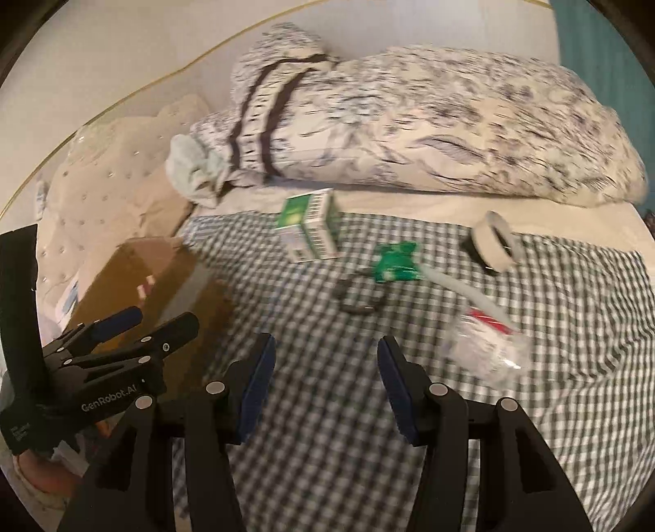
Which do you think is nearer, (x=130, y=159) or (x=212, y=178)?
(x=212, y=178)

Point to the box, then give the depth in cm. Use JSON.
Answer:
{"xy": [143, 270], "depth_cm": 39.4}

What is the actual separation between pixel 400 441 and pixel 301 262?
29.3 centimetres

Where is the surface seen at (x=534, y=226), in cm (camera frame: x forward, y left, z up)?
(31.6, -35.0, 8.2)

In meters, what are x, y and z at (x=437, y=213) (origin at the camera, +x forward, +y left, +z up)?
(0.395, -0.187, 0.106)

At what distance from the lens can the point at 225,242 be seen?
49.6 cm

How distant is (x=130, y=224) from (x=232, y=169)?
328 mm

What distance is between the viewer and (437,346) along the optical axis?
0.845 ft

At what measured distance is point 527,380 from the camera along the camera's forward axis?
19.1 cm

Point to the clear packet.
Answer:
(483,352)

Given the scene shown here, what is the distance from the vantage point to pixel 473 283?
29.2cm

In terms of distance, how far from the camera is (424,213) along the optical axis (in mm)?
403

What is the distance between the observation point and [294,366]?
28.6 centimetres

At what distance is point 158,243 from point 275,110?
33.8 centimetres

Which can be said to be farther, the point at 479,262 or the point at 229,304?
the point at 229,304

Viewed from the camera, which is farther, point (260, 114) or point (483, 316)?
point (260, 114)

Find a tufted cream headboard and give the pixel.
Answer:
[102, 184]

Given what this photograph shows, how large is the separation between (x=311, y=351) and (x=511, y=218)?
386 mm

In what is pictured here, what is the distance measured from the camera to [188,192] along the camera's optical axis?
0.601 m

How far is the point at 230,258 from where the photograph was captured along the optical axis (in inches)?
17.93
